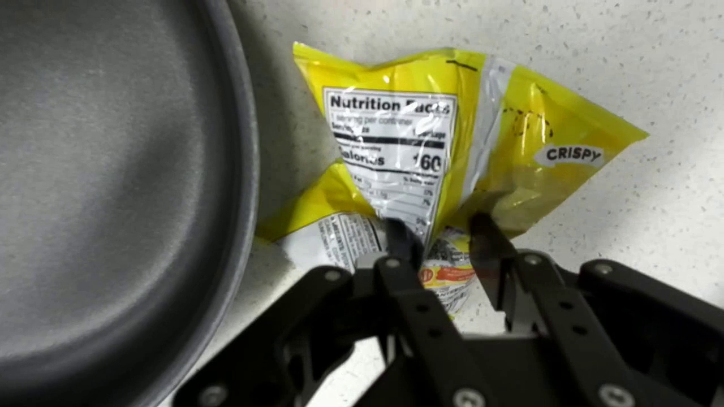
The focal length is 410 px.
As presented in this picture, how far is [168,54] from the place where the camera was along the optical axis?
0.18 metres

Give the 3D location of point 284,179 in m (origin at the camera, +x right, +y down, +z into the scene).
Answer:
(-0.042, -0.010, 0.211)

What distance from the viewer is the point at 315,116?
0.677 feet

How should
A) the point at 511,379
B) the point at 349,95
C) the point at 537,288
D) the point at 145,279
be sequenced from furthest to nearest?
1. the point at 145,279
2. the point at 349,95
3. the point at 537,288
4. the point at 511,379

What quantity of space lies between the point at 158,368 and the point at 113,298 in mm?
56

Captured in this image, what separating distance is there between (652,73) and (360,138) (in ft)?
0.61

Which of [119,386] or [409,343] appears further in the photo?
[119,386]

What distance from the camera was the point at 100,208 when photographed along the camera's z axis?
0.20m

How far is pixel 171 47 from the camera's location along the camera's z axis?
183 mm

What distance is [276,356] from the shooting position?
90 mm

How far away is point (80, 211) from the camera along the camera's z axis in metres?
0.19

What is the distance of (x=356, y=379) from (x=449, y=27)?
0.20 meters

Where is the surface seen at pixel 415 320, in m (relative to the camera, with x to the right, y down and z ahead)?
(0.011, 0.026, 0.090)

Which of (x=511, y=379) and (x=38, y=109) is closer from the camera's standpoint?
(x=511, y=379)

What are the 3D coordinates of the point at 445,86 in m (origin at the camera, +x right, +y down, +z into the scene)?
(0.026, -0.038, 0.138)

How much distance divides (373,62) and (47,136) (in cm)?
15.3

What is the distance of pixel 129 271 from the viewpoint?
203 millimetres

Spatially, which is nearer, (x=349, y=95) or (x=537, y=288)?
(x=537, y=288)

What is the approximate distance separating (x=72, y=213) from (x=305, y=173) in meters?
0.11

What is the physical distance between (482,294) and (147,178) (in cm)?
19.2

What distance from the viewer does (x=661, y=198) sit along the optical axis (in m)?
0.25

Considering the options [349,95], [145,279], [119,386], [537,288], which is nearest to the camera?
[537,288]

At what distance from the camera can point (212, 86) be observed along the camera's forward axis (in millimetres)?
183
